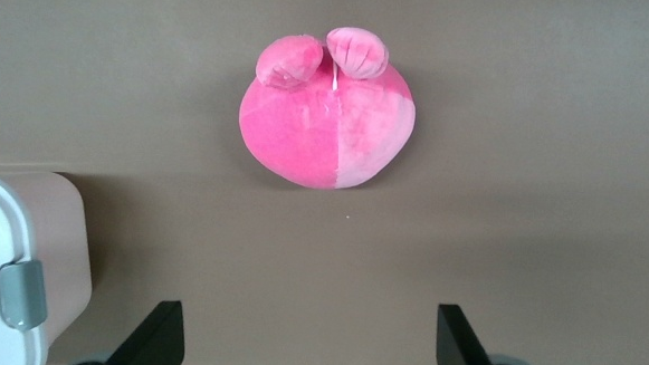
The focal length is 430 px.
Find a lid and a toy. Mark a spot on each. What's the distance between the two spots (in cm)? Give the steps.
Lid: pixel (13, 293), depth ≈ 39.9 cm
Toy: pixel (326, 112), depth ≈ 40.1 cm
Difference across the image ≈ 33.7 cm
Depth difference = 40.1 - 39.9 = 0.2 cm
Total distance = sqrt(difference across the image^2 + depth difference^2) = sqrt(33.7^2 + 0.2^2) = 33.7 cm
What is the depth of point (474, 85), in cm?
52.6
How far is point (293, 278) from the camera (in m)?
0.557
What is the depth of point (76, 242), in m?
0.502
